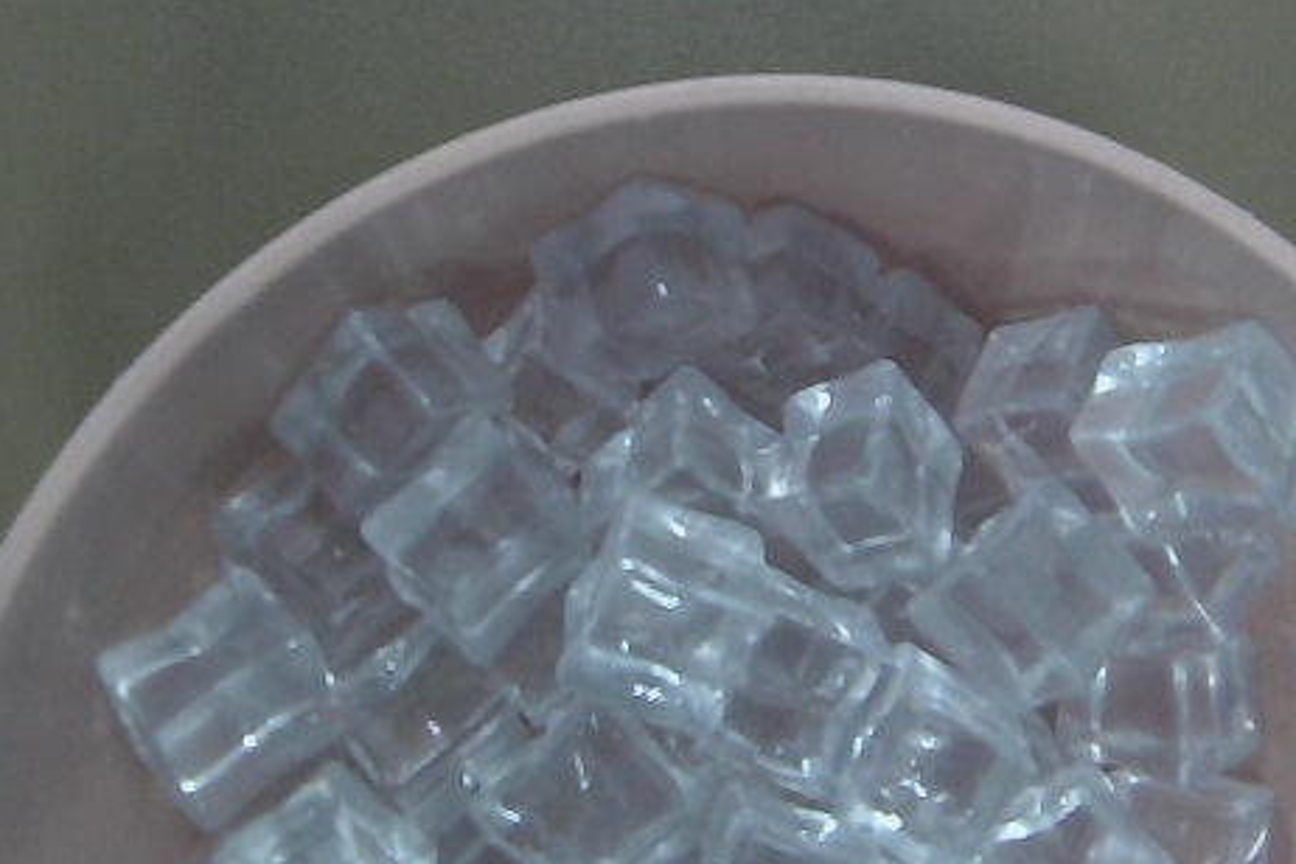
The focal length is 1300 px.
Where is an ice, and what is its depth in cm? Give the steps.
Location: (475, 540)
Edge pixels: (412, 605), (553, 464)
Size in pixels = √((553 − 412)² + (605 − 464)²) = 199 px
Actual size ≈ 2.8 cm
Distance = focal length × actual size ÷ size in pixels = 1300 × 2.8 ÷ 199 = 18.3 cm
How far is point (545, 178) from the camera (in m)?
0.162
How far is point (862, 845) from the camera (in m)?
0.176
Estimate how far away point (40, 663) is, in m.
0.155
